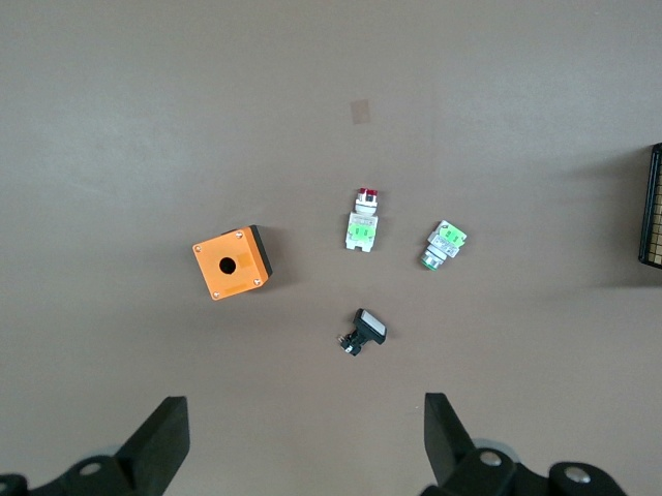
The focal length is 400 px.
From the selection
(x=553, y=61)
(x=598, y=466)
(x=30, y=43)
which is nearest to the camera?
(x=553, y=61)

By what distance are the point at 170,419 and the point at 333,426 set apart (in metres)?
0.53

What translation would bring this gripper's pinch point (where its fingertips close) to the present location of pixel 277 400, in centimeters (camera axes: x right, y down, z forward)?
(-7.7, 16.6, 45.1)

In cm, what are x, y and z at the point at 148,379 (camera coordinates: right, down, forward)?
(-29.0, 19.9, 62.1)

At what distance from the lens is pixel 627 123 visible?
51.4 centimetres

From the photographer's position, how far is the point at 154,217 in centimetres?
57.2

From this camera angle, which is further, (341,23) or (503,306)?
(503,306)

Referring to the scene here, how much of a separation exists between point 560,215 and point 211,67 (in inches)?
20.01

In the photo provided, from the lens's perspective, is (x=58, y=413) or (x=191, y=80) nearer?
(x=191, y=80)

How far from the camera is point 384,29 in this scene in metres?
0.51

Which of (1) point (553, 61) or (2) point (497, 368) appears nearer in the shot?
(1) point (553, 61)

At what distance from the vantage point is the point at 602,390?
583 millimetres

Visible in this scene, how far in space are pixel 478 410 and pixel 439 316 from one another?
0.16 meters

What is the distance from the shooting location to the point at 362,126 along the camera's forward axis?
532mm

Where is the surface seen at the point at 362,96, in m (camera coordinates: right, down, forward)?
(0.037, -0.205, 0.525)

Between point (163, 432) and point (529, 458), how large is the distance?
65.1 cm

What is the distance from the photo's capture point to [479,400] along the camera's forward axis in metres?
0.60

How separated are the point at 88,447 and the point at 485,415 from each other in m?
0.64

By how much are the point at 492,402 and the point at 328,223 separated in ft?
1.19

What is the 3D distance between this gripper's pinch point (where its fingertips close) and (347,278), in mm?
410

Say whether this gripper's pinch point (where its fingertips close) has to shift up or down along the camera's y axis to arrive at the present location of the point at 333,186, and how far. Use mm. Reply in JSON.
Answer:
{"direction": "up", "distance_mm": 153}

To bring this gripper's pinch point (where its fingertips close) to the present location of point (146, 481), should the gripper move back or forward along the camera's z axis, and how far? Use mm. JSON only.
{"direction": "back", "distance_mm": 47}

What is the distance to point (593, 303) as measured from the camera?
1.837 feet

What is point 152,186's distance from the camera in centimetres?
56.3

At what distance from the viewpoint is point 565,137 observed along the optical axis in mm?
521

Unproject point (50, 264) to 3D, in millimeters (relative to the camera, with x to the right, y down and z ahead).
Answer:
(-425, 17, 594)

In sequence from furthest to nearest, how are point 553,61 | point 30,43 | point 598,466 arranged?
point 598,466 > point 30,43 > point 553,61
